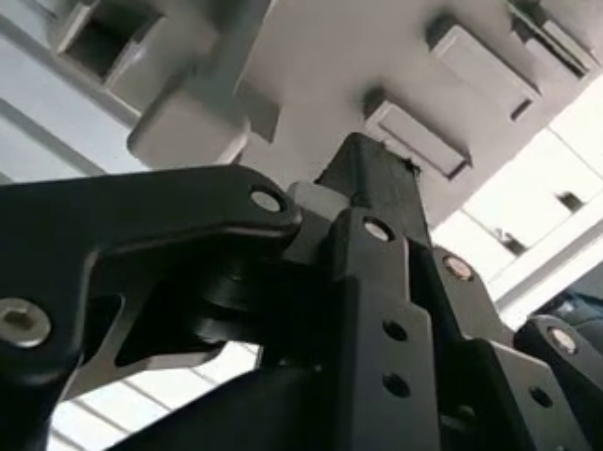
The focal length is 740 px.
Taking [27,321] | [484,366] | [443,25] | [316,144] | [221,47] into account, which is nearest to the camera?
[27,321]

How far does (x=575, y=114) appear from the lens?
14.38 inches

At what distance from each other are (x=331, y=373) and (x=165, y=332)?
3.4 cm

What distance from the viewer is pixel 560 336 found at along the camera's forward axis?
0.12m

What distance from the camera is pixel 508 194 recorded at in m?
0.39

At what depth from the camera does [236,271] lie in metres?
0.11

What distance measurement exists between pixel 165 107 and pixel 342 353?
5.79 inches

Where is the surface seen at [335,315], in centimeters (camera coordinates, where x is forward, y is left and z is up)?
(9.9, -0.5, -1.2)

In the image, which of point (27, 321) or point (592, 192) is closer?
point (27, 321)

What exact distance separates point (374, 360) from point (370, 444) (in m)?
0.01

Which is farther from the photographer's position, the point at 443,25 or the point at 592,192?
the point at 592,192

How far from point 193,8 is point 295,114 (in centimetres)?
7.0

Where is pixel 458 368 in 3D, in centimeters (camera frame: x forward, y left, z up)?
(10.8, -2.3, -2.1)

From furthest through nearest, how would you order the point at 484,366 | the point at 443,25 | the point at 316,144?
the point at 316,144, the point at 443,25, the point at 484,366

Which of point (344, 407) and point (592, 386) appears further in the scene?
point (592, 386)

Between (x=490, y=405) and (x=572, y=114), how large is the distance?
0.30 metres

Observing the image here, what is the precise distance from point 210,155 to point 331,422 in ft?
0.52

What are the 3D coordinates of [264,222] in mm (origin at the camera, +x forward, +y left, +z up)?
(111, 6, 0)

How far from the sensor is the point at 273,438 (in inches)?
3.21

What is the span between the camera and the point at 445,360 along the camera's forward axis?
0.11 m

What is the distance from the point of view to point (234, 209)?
110mm

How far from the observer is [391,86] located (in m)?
0.35

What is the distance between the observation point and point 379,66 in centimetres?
35.0
